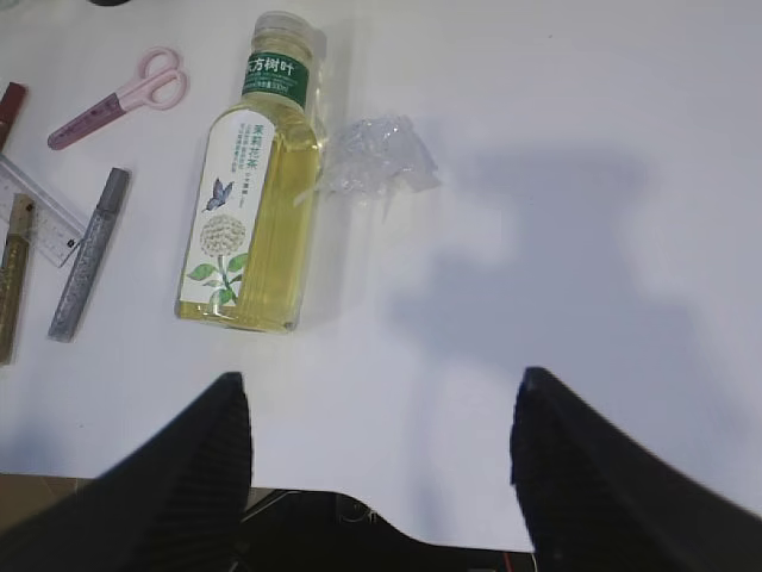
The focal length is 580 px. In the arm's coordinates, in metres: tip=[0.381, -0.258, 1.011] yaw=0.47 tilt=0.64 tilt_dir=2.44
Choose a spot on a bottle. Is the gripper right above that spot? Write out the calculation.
Bottle: pixel (250, 203)
Spot straight below the gripper: (477, 365)
Error right in the image ≈ -0.122 m
Error up in the image ≈ 0.092 m
Image right, in the arm's axes = (cos(yaw), sin(yaw)) = (cos(0.47), sin(0.47)) = (0.892, 0.453)
Image up, in the arm's axes = (-sin(yaw), cos(yaw)) = (-0.453, 0.892)
Move = error right × image right + error up × image up = -0.122 × (0.892, 0.453) + 0.092 × (-0.453, 0.892) = (-0.150, 0.027) m
New position = tip + move = (0.381, -0.258) + (-0.150, 0.027) = (0.231, -0.231) m
Distance to move = √((-0.150)² + 0.027²) = 0.152 m
Lined up (within 0.02 m)? 0.152 ≥ 0.02, so no
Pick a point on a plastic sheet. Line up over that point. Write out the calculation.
Plastic sheet: pixel (375, 155)
Spot straight below the gripper: (477, 365)
Error right in the image ≈ -0.053 m
Error up in the image ≈ 0.122 m
Image right, in the arm's axes = (cos(yaw), sin(yaw)) = (cos(0.47), sin(0.47)) = (0.892, 0.453)
Image up, in the arm's axes = (-sin(yaw), cos(yaw)) = (-0.453, 0.892)
Move = error right × image right + error up × image up = -0.053 × (0.892, 0.453) + 0.122 × (-0.453, 0.892) = (-0.103, 0.085) m
New position = tip + move = (0.381, -0.258) + (-0.103, 0.085) = (0.278, -0.173) m
Distance to move = √((-0.103)² + 0.085²) = 0.134 m
Lined up to begin with (within 0.02 m)? 0.134 ≥ 0.02, so no
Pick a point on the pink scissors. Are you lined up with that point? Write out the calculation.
Pink scissors: pixel (119, 95)
Spot straight below the gripper: (477, 365)
Error right in the image ≈ -0.269 m
Error up in the image ≈ 0.204 m
Image right, in the arm's axes = (cos(yaw), sin(yaw)) = (cos(0.47), sin(0.47)) = (0.892, 0.453)
Image up, in the arm's axes = (-sin(yaw), cos(yaw)) = (-0.453, 0.892)
Move = error right × image right + error up × image up = -0.269 × (0.892, 0.453) + 0.204 × (-0.453, 0.892) = (-0.332, 0.060) m
New position = tip + move = (0.381, -0.258) + (-0.332, 0.060) = (0.049, -0.198) m
Distance to move = √((-0.332)² + 0.060²) = 0.337 m
Lined up (within 0.02 m)? 0.337 ≥ 0.02, so no
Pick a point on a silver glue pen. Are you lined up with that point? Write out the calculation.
Silver glue pen: pixel (89, 250)
Spot straight below the gripper: (477, 365)
Error right in the image ≈ -0.275 m
Error up in the image ≈ 0.081 m
Image right, in the arm's axes = (cos(yaw), sin(yaw)) = (cos(0.47), sin(0.47)) = (0.892, 0.453)
Image up, in the arm's axes = (-sin(yaw), cos(yaw)) = (-0.453, 0.892)
Move = error right × image right + error up × image up = -0.275 × (0.892, 0.453) + 0.081 × (-0.453, 0.892) = (-0.282, -0.052) m
New position = tip + move = (0.381, -0.258) + (-0.282, -0.052) = (0.099, -0.310) m
Distance to move = √((-0.282)² + (-0.052)²) = 0.287 m
Lined up (within 0.02 m)? 0.287 ≥ 0.02, so no
